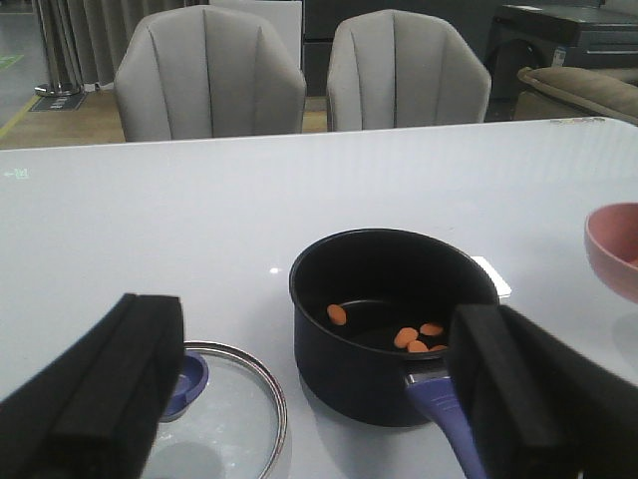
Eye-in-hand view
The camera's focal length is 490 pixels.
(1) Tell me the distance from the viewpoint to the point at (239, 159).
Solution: ~83.7 cm
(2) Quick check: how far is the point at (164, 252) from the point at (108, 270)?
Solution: ~6.5 cm
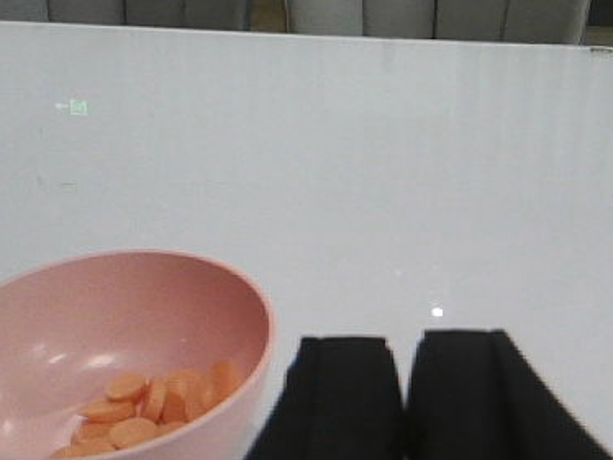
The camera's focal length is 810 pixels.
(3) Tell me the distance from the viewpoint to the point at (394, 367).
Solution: ~11.2 cm
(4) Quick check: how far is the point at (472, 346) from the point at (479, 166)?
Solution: ~50.5 cm
